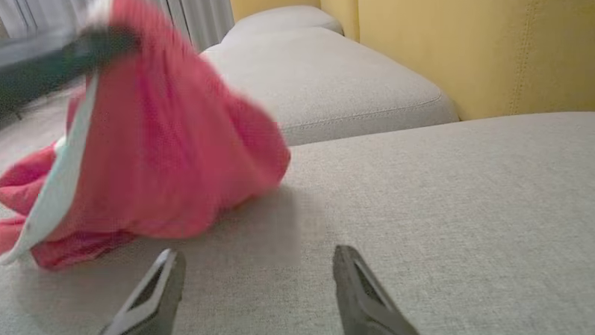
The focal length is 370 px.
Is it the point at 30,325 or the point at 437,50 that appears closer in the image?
the point at 30,325

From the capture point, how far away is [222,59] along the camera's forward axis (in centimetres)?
107.2

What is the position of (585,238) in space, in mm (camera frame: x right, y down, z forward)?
(169, 42, 229)

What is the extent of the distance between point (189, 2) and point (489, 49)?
131.67 inches

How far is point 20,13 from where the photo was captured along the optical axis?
130.02 inches

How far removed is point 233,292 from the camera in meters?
0.209

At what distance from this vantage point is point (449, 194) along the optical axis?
0.935 ft

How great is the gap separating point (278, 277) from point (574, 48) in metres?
0.530

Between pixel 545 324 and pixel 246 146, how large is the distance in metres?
0.192

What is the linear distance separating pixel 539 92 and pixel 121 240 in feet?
1.896

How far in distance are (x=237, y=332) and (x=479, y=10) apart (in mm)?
615

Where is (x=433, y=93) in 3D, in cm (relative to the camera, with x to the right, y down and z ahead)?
(22.4, -11.9, 67.1)

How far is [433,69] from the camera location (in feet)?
2.640

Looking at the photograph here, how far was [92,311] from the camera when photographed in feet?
0.670

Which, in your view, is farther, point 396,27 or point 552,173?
point 396,27

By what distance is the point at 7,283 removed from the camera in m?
0.239

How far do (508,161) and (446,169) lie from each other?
5.1 centimetres

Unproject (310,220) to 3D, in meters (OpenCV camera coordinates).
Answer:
(0.010, 0.038, 0.270)

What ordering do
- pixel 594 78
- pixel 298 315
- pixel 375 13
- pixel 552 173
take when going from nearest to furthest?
pixel 298 315, pixel 552 173, pixel 594 78, pixel 375 13

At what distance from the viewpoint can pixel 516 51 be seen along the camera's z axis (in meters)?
0.564

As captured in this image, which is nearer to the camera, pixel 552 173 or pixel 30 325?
pixel 30 325

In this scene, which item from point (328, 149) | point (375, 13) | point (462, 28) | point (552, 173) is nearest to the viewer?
point (552, 173)

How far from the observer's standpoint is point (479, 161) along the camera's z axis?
0.334 meters
